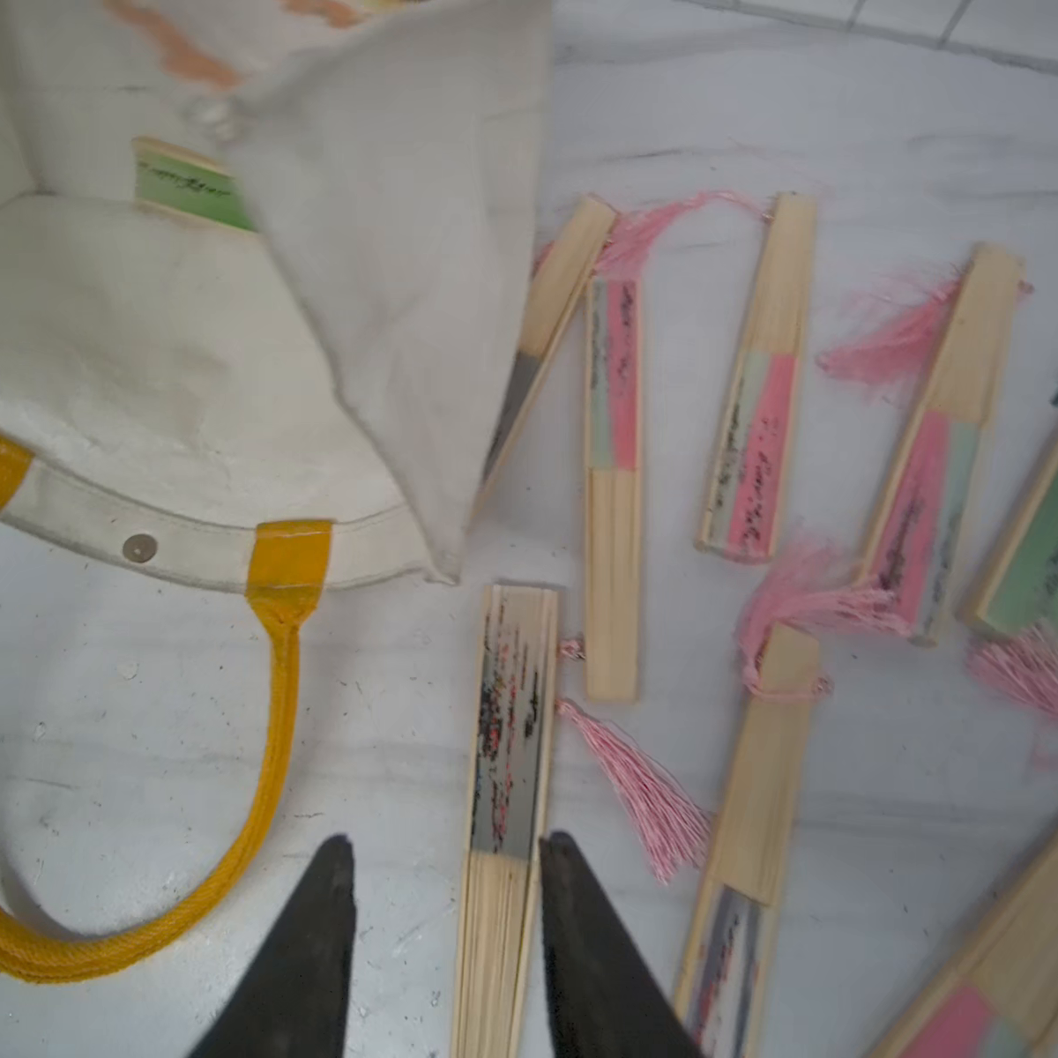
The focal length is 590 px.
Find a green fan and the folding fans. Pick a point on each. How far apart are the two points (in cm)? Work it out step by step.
Green fan: at (187, 188), depth: about 32.1 cm
Folding fans: at (508, 732), depth: about 25.8 cm
Difference in the image plane: about 30.5 cm
Depth difference = 32.1 - 25.8 = 6.3 cm
Straight-line distance = sqrt(difference in the image plane^2 + depth difference^2) = sqrt(30.5^2 + 6.3^2) = 31.1 cm
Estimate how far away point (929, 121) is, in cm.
35.8
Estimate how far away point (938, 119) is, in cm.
35.8
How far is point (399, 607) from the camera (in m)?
0.289
